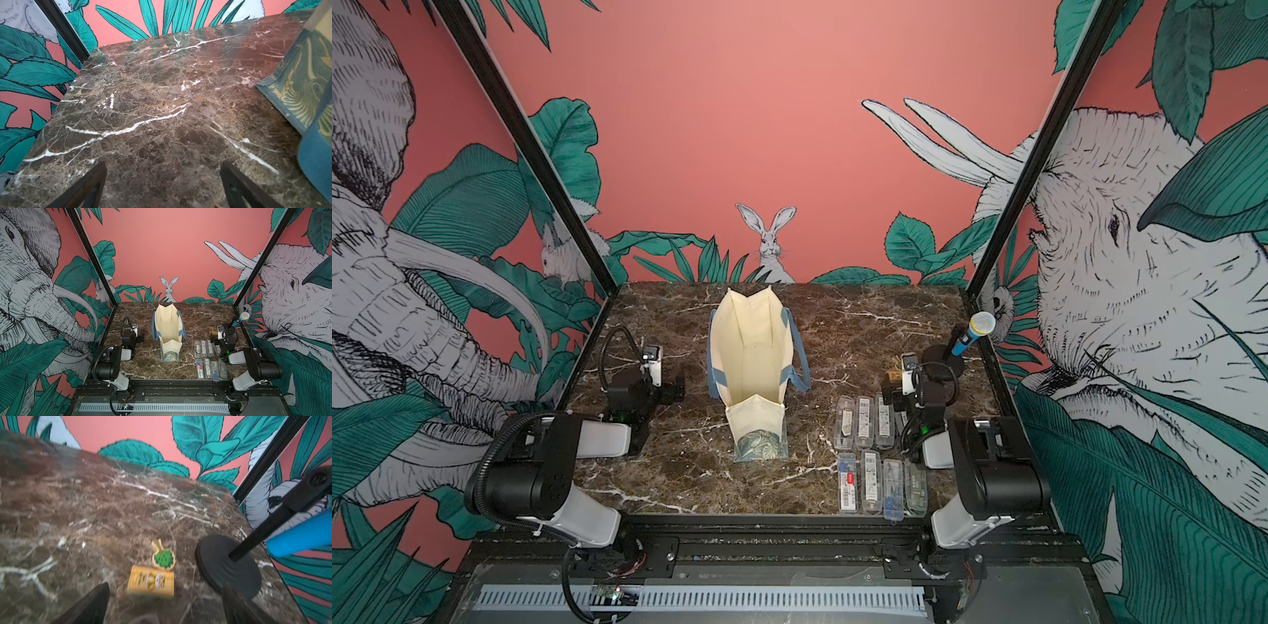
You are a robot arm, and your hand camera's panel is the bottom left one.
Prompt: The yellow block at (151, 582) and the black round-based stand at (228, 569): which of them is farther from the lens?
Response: The black round-based stand.

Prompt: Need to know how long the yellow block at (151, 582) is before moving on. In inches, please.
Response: 2.4 inches.

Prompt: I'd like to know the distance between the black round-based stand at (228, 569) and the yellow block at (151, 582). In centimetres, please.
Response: 13.3 centimetres.

